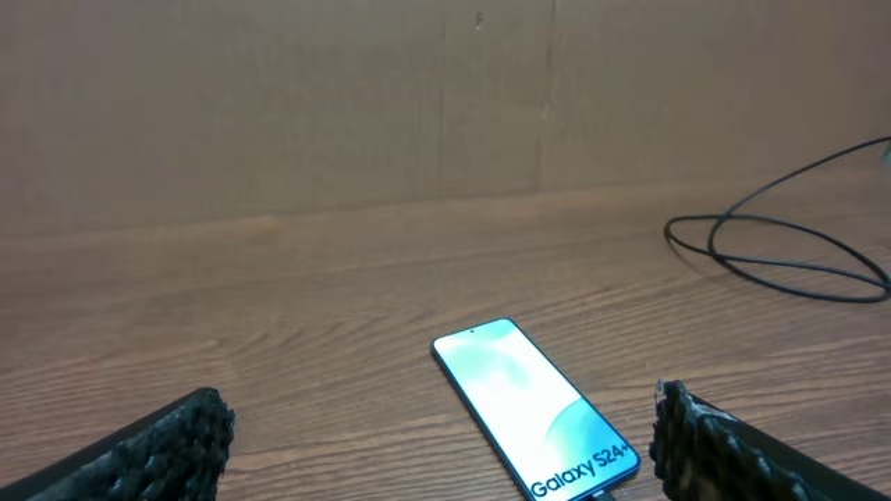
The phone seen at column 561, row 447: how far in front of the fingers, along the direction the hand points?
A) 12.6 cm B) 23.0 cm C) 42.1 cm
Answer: A
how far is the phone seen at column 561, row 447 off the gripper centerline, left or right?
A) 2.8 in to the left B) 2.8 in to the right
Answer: B
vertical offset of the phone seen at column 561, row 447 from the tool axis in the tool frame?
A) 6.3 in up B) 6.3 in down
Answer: B
